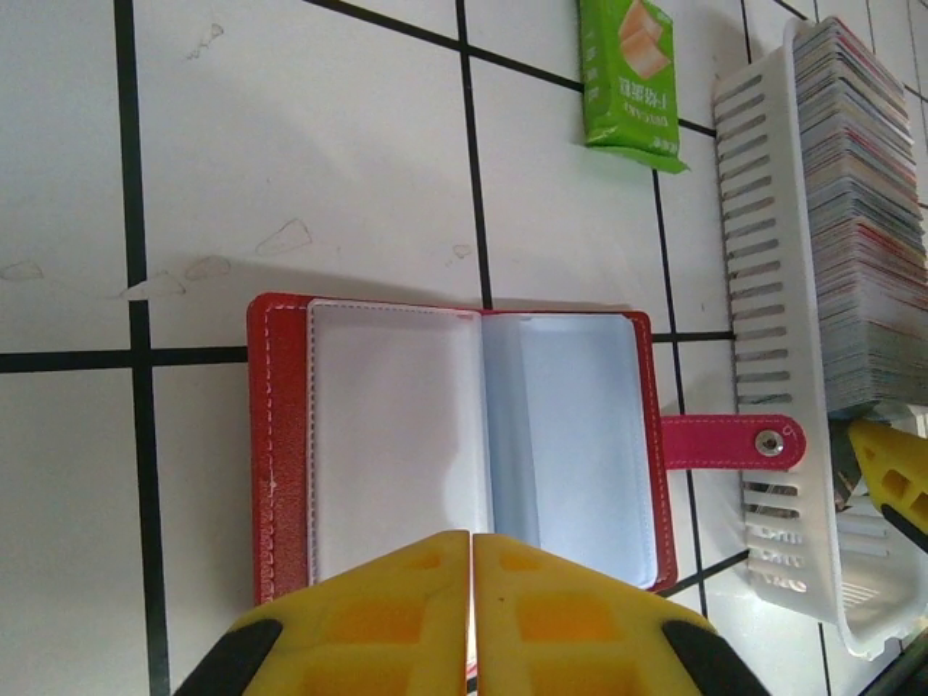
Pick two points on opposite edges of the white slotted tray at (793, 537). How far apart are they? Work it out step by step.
True size ≈ 25.6 cm
Opposite edges: (726, 79), (858, 654)
Size in the image = √((858 - 726)² + (654 - 79)²) = 590 px
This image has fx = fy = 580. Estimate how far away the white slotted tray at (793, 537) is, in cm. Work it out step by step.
Distance from the camera = focal length · true size / size in the image = 580 · 25.6 / 590 = 25.2 cm
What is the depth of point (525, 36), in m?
0.208
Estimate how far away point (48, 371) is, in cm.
11.6
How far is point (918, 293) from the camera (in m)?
0.259
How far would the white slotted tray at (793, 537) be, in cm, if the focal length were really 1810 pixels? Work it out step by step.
Distance from the camera = focal length · true size / size in the image = 1810 · 25.6 / 590 = 78.5 cm
